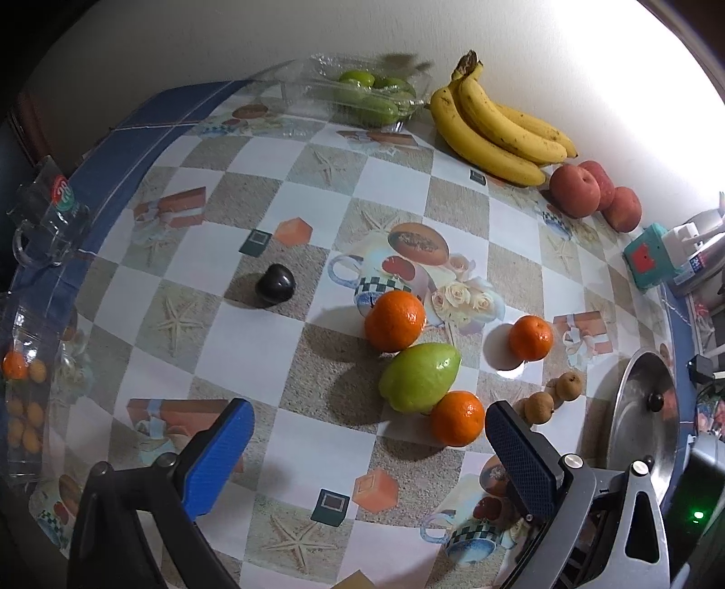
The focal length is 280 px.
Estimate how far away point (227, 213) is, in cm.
21.1
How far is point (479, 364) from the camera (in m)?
0.198
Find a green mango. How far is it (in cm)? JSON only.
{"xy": [424, 371], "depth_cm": 15.4}
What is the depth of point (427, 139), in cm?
28.8
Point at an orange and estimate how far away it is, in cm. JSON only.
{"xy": [456, 418], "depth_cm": 15.2}
